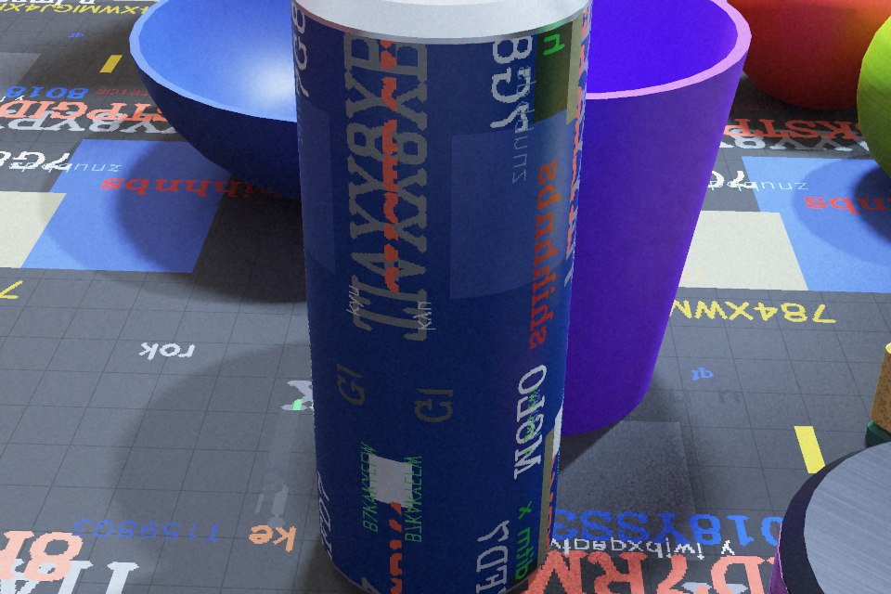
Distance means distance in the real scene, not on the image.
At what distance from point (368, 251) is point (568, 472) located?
0.360 feet

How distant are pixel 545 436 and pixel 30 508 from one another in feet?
0.415

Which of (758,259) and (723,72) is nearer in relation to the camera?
(723,72)

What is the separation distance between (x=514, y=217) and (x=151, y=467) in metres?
0.135

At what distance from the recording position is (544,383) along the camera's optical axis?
9.95 inches

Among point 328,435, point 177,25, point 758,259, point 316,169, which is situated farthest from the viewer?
point 177,25

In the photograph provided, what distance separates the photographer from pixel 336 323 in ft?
0.797

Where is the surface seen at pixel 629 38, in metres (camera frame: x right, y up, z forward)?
(0.048, 0.068, 0.338)

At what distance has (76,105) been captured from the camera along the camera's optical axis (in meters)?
0.498

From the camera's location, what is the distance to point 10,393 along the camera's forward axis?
13.42 inches

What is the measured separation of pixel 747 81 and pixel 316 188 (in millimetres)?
334

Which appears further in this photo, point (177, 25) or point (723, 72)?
point (177, 25)

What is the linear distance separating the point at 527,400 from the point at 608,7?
13.2 cm

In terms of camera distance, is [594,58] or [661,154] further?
[594,58]

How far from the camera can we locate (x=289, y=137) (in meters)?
0.373

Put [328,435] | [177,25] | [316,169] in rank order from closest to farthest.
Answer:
[316,169], [328,435], [177,25]

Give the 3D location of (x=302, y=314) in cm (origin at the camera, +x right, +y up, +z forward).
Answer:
(-4.2, -0.5, 37.4)

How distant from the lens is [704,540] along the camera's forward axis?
296mm

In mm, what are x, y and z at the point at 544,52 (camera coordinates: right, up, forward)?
(16, 40, 212)

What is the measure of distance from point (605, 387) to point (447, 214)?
113mm

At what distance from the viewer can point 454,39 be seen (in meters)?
0.205

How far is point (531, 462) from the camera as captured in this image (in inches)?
10.26

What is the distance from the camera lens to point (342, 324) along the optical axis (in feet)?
0.793
